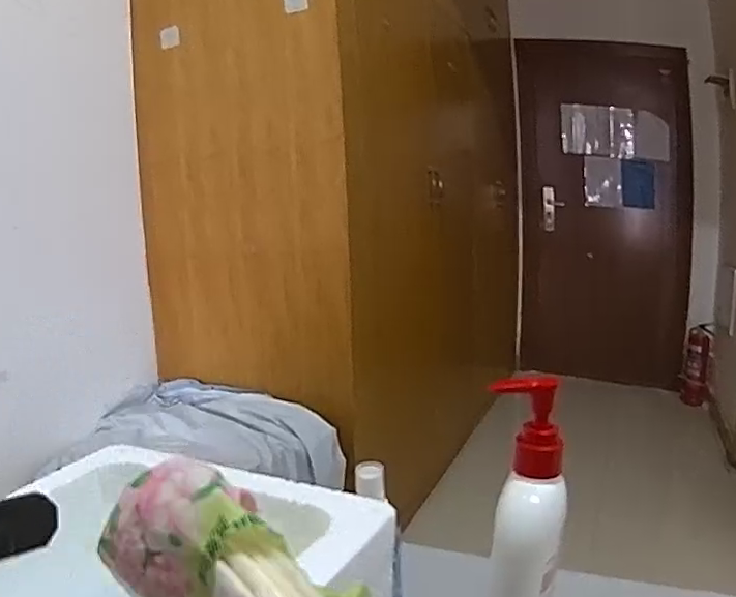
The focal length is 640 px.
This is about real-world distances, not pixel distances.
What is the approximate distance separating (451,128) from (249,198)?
1.038 metres

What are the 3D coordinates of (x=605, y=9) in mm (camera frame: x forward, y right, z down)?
(3379, 1439, -1814)

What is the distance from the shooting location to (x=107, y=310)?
1.520 m

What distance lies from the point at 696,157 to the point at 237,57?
2.884 m

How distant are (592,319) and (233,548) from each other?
3832 mm

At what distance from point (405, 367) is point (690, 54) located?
2852 mm

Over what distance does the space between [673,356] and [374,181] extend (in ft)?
8.867

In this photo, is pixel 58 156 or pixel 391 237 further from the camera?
pixel 391 237

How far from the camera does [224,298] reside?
159.4cm

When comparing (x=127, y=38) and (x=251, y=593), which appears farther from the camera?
(x=127, y=38)

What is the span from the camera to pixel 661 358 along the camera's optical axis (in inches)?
139.46

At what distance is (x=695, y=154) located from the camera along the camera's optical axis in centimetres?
331.0

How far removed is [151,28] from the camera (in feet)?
5.043

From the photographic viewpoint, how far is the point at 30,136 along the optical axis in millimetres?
1274

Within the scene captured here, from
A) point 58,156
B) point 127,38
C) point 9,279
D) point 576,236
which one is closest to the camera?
point 9,279

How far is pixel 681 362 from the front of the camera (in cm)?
349.7

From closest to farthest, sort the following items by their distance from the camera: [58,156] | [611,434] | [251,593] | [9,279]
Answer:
[251,593], [9,279], [58,156], [611,434]

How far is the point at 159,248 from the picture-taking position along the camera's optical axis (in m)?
1.643

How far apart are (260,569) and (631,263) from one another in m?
3.802

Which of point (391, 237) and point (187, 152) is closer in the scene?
point (187, 152)

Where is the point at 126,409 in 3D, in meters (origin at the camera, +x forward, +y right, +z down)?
(1.564, -0.631, 0.276)

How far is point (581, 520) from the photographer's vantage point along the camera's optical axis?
6.629 feet

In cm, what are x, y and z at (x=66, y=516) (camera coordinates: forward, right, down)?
(28.6, -15.5, 10.8)
